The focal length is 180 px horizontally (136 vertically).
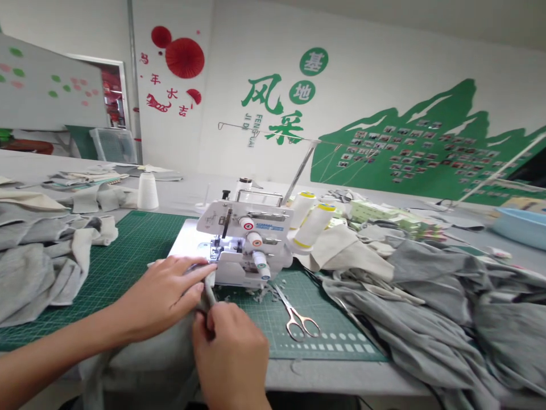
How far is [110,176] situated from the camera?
28.63 inches

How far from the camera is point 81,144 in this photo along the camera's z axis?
66.83 inches

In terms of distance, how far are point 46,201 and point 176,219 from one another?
356 millimetres

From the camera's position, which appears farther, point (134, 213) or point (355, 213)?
point (355, 213)

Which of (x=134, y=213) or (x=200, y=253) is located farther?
(x=134, y=213)

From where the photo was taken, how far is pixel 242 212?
30.2 cm

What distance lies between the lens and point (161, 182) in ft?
2.898

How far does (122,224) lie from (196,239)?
32.0cm

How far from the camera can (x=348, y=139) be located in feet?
10.740

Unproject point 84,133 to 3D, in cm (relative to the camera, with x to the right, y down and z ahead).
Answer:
(-223.4, -113.8, 161.2)

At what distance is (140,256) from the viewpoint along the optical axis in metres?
0.368

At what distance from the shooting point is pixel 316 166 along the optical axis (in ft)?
10.286

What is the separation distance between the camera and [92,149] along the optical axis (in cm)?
179.8

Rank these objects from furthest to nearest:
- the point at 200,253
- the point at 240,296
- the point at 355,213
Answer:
the point at 355,213 → the point at 240,296 → the point at 200,253

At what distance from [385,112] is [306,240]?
12.511ft

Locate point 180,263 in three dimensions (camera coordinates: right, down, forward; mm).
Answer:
(-136, 116, 237)

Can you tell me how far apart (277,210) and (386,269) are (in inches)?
13.59

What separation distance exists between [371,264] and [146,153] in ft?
11.744

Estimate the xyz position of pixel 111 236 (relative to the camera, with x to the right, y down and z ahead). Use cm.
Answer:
(-43.7, 11.7, 39.0)

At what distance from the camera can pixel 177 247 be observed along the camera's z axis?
310 millimetres

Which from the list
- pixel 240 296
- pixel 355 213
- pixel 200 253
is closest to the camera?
pixel 200 253

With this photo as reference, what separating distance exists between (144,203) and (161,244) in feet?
0.794
